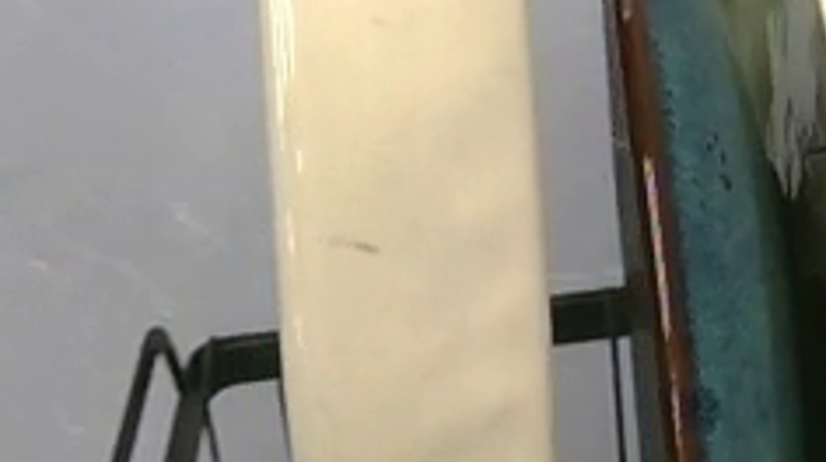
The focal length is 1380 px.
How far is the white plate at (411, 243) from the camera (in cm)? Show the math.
Actual size ≈ 1.5 cm
Edge pixels: (282, 290), (544, 273)
Size in pixels = √((544 − 282)² + (290 − 273)²) = 263 px
Distance = focal length × actual size / size in pixels = 1380 × 1.5 / 263 = 7.9 cm
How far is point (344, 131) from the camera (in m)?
0.077
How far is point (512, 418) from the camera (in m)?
0.080
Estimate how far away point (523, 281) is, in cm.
8.0
